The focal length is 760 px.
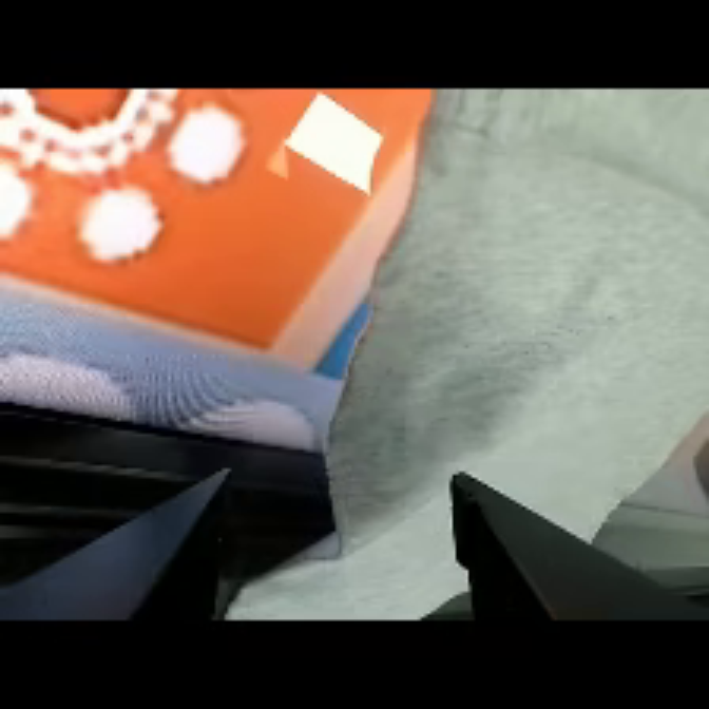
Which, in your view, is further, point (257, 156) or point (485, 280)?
point (485, 280)

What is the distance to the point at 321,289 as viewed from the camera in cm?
16.7

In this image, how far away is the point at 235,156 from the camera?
0.444 ft

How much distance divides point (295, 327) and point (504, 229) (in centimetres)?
5.7

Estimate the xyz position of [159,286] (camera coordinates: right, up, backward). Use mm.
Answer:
(-33, 16, -145)

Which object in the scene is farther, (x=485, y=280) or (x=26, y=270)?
(x=485, y=280)

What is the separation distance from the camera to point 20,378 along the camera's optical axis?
0.463ft

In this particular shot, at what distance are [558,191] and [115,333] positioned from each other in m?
0.11

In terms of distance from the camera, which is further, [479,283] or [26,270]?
[479,283]

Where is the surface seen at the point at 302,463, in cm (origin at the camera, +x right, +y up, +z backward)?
(-0.8, -2.6, -20.5)

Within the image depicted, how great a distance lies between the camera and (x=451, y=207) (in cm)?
17.0

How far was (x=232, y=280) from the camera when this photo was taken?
153mm

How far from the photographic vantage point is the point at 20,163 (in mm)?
116

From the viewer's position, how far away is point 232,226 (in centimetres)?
14.5

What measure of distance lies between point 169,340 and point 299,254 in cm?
3.2

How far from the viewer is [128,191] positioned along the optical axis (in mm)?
129

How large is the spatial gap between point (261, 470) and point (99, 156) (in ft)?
0.32

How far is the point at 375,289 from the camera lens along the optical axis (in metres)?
0.18

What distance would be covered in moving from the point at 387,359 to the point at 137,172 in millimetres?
87

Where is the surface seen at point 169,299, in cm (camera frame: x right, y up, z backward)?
(-3.2, 1.3, -14.8)
